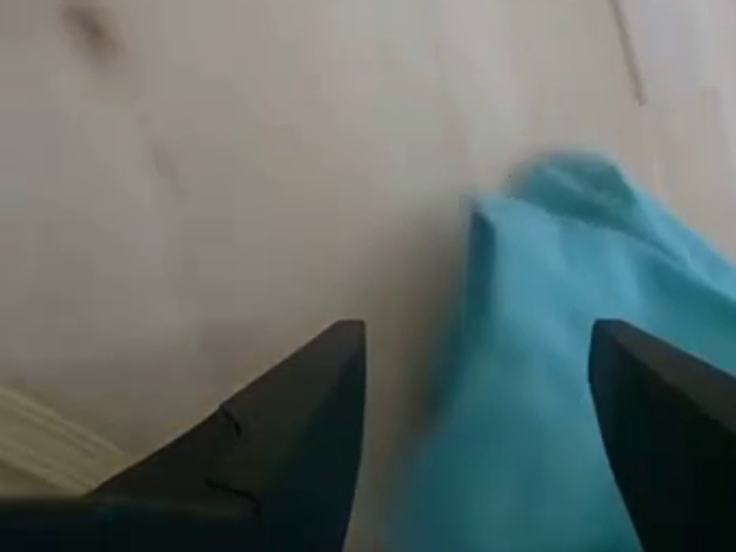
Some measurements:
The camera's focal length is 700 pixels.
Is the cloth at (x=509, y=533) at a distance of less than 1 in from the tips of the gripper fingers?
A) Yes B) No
B

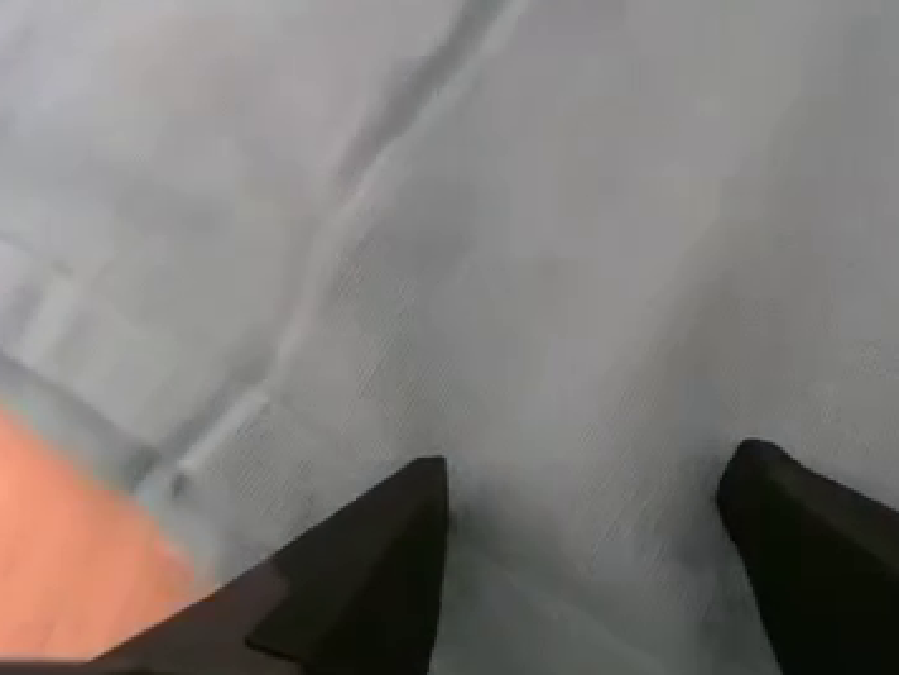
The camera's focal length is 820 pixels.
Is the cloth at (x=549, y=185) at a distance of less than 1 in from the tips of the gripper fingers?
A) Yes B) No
B

